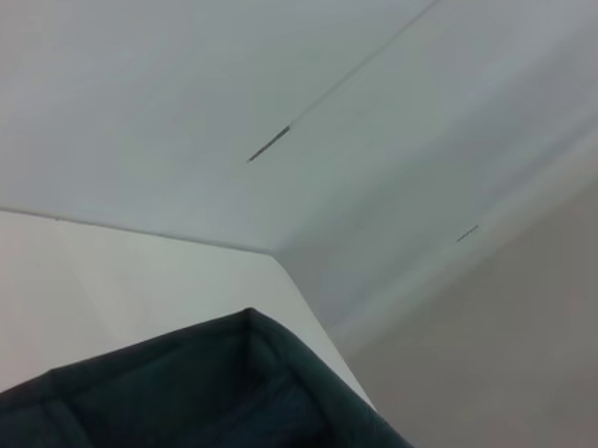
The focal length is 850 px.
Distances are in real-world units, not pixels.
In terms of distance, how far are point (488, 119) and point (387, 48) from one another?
295mm

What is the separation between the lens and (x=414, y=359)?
59.41 inches

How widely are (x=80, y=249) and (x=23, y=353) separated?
0.445 ft

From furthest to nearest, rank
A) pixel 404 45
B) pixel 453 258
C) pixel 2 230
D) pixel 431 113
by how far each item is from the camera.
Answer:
pixel 453 258 > pixel 431 113 > pixel 404 45 > pixel 2 230

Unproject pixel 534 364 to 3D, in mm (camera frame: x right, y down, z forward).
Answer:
(395, 237, 1447)

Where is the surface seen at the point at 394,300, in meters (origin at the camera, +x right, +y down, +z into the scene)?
(0.155, 0.125, 1.384)

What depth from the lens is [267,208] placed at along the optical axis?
781 mm

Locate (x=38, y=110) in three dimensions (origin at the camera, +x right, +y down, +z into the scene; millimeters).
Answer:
(-145, -63, 473)

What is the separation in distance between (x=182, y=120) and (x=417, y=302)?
0.966 m

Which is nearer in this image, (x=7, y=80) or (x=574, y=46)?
(x=7, y=80)

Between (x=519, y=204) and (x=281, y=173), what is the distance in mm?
658

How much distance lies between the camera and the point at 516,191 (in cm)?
121.1

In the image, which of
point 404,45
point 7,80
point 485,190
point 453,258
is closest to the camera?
point 7,80

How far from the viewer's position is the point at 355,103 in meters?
0.685

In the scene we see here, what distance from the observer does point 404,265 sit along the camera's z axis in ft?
4.031

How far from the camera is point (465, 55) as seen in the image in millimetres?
717

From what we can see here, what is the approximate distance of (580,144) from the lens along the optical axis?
116.9 cm

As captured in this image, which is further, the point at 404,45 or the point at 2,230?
the point at 404,45

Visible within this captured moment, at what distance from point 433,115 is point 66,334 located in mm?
423

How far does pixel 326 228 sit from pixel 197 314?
271 millimetres

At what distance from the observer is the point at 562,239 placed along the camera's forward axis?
1445 mm

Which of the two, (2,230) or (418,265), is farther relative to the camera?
(418,265)

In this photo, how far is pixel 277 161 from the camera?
2.303 ft
